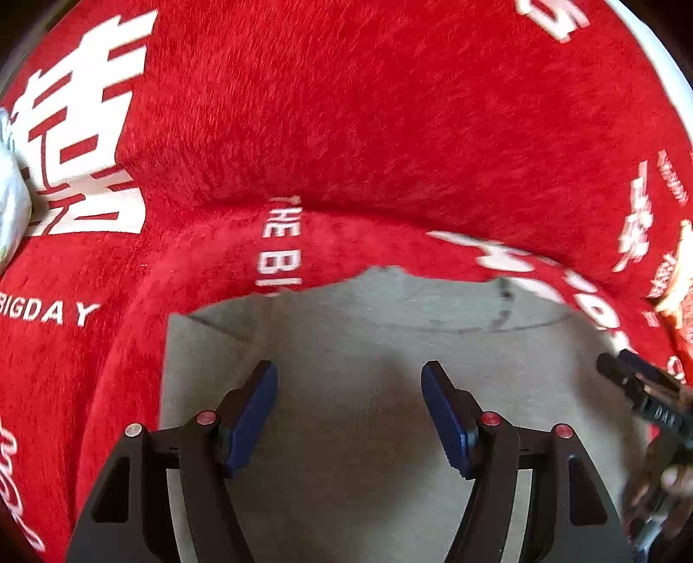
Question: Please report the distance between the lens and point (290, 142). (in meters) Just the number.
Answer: 0.187

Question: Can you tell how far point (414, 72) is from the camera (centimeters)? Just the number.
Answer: 15.0

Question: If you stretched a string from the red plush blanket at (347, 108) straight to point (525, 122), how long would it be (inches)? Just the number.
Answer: 6.6

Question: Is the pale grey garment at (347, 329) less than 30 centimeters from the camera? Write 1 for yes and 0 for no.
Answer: 1

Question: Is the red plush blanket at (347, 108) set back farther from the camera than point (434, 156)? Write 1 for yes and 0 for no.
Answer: 0

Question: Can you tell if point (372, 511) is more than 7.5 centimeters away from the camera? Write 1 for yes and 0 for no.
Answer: 1

